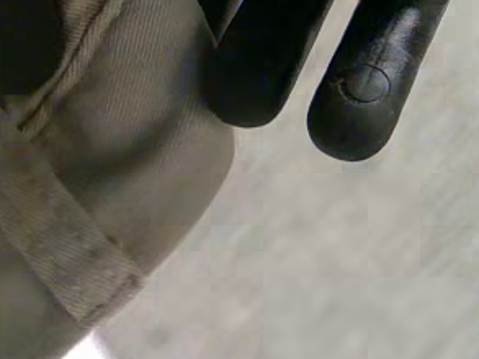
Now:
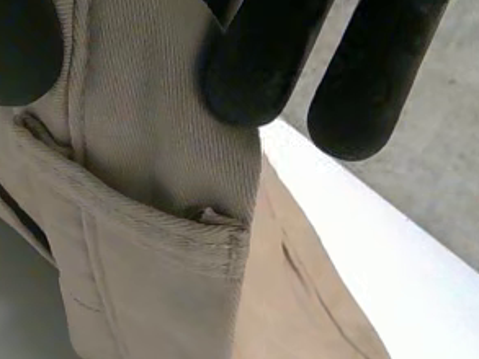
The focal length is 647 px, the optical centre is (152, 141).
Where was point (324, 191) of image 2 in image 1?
out of view
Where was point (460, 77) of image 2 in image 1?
[222, 319]
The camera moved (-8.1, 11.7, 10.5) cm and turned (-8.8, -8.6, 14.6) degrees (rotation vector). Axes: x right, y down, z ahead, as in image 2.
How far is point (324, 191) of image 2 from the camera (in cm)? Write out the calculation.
Match in image 1: out of view, so can't triangulate
Estimated depth ≈ 62.3 cm
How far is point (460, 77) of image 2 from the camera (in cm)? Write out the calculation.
Match in image 1: (222, 319)
Lens distortion: small
Without the rotation = (222, 319) rotated by (8.8, 8.6, -14.6) degrees = (349, 185)
Shift in x = 349 − 460 = -111 px
Pixels from centre = 349 − 152 = 197 px
Depth = (focal length × move right − pixels from centre × move ahead) / shift = (647 × (-8.1) − 197 × 10.5) / (-111) = (-5240.7 − 2068.5) / (-111) = -7309.2 / (-111) = 65.8 cm
